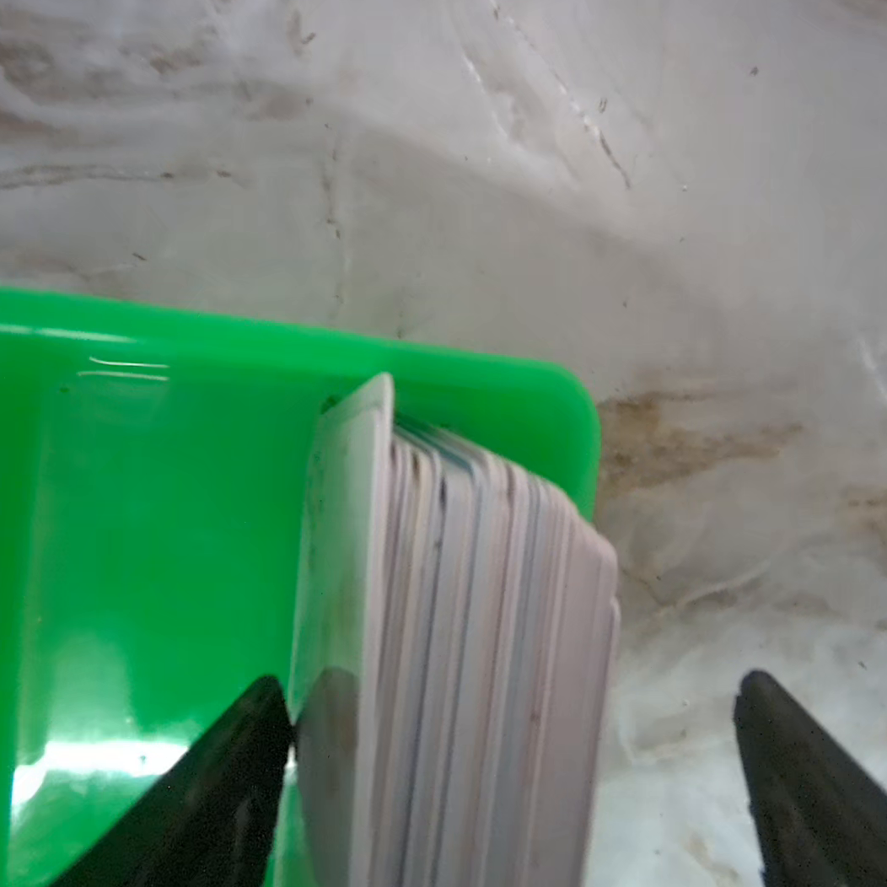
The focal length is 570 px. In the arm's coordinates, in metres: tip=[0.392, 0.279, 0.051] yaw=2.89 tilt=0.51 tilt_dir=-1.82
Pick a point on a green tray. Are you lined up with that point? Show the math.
Green tray: pixel (30, 462)
Spot straight below the gripper: (509, 628)
Offset right in the image ~ -0.102 m
Offset up in the image ~ 0.035 m
Image right, in the arm's axes = (cos(yaw), sin(yaw)) = (cos(2.89), sin(2.89)) = (-0.969, 0.249)
Image up, in the arm's axes = (-sin(yaw), cos(yaw)) = (-0.249, -0.969)
Move = offset right * image right + offset up * image up = -0.102 * (-0.969, 0.249) + 0.035 * (-0.249, -0.969) = (0.090, -0.059) m
New position = tip + move = (0.392, 0.279) + (0.090, -0.059) = (0.482, 0.220) m
Length of the move = sqrt(0.090**2 + (-0.059)**2) = 0.108 m
Lined up (within 0.02 m)? 0.108 >= 0.02, so no
